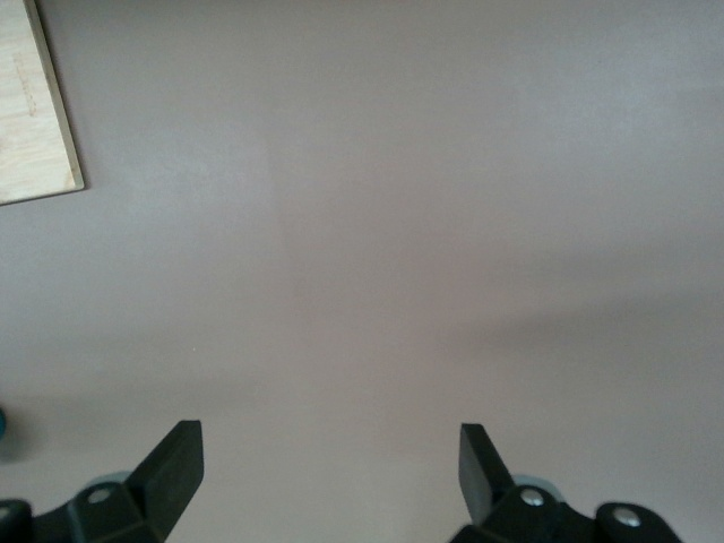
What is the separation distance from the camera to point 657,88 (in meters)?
0.480

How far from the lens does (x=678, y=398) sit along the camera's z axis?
54.1 centimetres

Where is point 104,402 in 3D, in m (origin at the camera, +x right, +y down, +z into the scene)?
(-0.345, 0.171, 0.576)

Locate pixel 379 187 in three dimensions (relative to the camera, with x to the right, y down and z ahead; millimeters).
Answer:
(17, -100, 512)

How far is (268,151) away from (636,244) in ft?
1.459

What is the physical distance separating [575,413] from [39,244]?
2.317 ft

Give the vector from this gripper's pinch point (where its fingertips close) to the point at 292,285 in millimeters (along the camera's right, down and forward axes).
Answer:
(-78, -45, 373)

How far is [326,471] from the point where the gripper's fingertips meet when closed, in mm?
465

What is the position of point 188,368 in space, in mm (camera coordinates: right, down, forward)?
(-227, 122, 562)

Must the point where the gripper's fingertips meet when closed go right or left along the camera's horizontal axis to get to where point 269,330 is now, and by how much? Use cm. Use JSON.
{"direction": "left", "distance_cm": 10.8}

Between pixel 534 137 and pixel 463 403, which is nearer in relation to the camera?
pixel 534 137

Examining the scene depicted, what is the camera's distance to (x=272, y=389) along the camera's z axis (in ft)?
1.845

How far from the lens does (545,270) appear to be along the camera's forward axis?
52.1 cm

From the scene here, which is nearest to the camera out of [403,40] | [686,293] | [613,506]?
[613,506]

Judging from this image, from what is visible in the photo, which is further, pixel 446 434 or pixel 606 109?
pixel 446 434

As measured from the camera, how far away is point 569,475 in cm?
56.5

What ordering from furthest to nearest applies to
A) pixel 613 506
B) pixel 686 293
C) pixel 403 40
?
pixel 686 293
pixel 403 40
pixel 613 506

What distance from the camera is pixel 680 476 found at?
55.9cm

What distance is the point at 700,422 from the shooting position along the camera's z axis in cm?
54.5

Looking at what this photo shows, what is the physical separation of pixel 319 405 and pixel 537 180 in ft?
1.258

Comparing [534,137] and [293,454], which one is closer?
[534,137]

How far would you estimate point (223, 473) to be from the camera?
58.7 cm

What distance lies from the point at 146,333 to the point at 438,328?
37.0 cm

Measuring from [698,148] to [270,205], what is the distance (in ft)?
1.616

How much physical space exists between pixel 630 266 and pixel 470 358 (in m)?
0.218

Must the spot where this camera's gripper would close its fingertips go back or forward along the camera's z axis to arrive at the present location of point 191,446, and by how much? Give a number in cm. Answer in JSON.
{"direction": "back", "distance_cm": 2.2}

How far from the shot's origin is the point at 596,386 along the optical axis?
54.3cm
